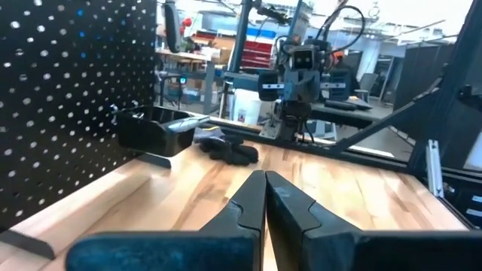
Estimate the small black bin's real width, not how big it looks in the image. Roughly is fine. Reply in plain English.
Maybe 12cm.

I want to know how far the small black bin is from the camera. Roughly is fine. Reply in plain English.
It's 36cm away.

